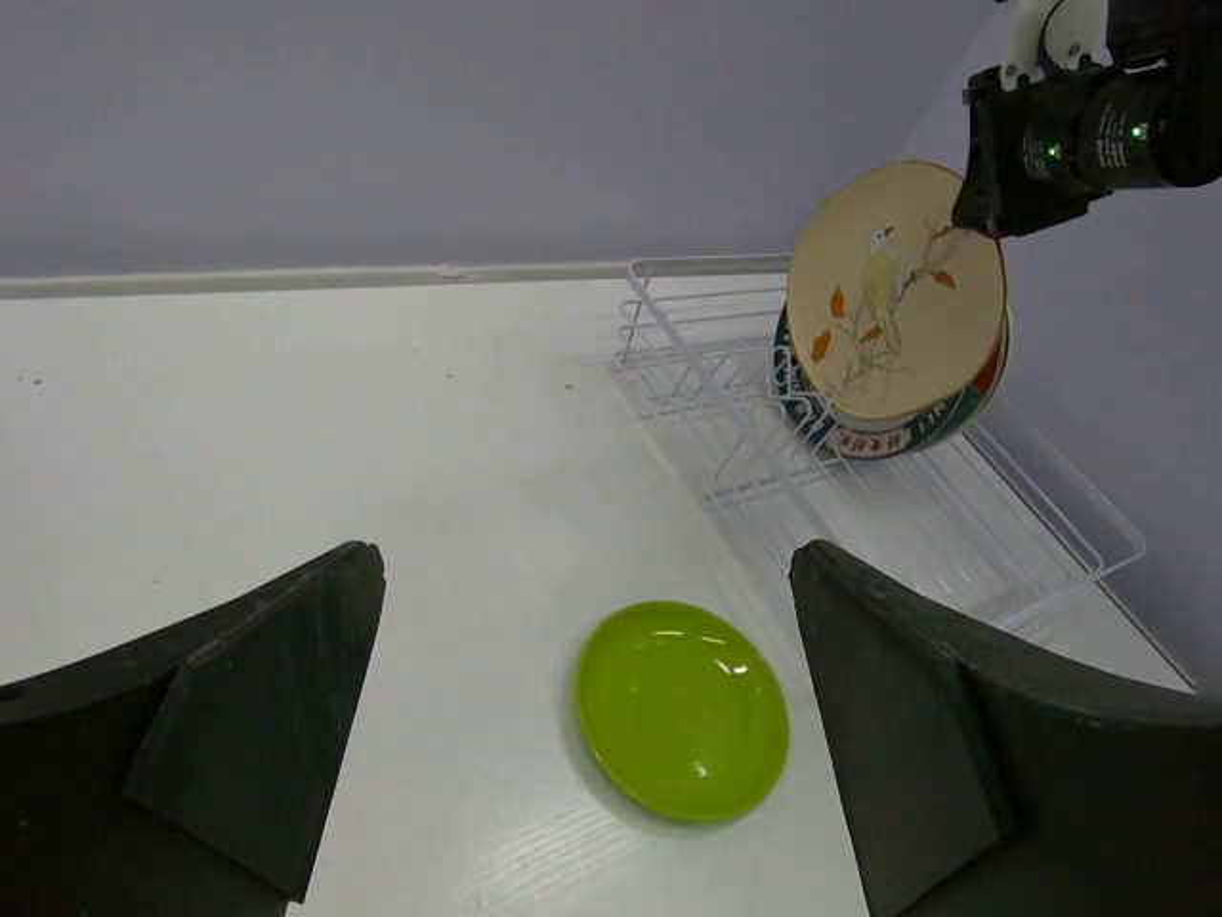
(1) hey, in this photo is the dish rack near (982, 520) on the left or right side of the green plate near (680, 702)?
1. left
2. right
Solution: 2.
(2) Is the dish rack near (982, 520) farther from the camera than the green plate near (680, 702)? Choose farther if so, closer if not.
1. closer
2. farther
Solution: 2.
(3) Quick check: is the green plate near (680, 702) more than 10 cm wide?
1. Yes
2. No
Solution: 1.
(4) To get the green plate near (680, 702) to the dish rack near (982, 520), which way does it have to go in the frame: down or up?
1. up
2. down
Solution: 1.
